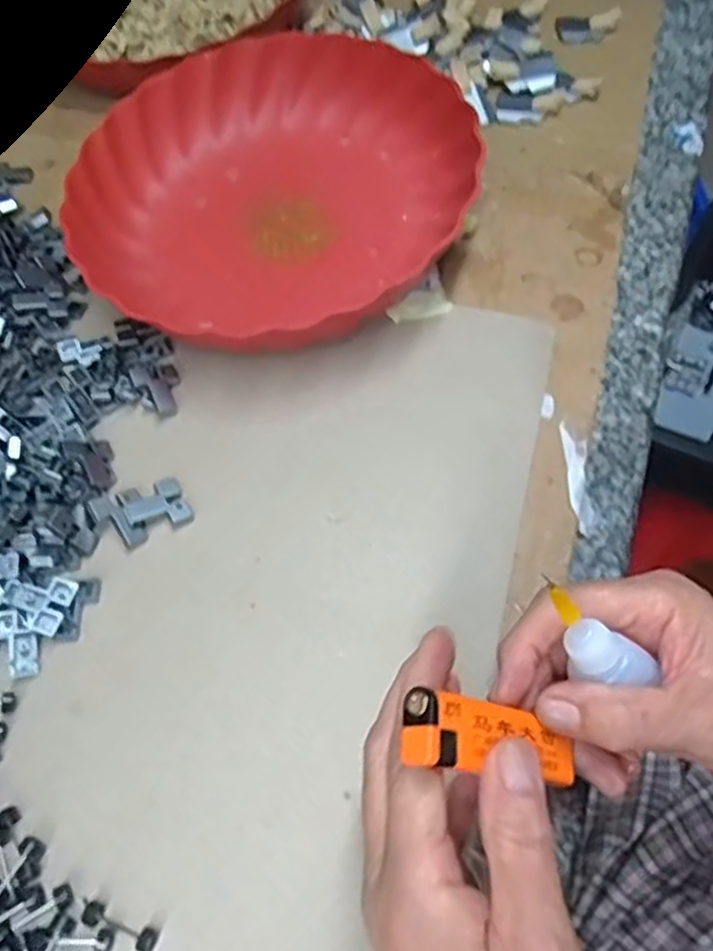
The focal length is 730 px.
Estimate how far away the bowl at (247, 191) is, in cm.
47.5
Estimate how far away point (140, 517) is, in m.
0.372
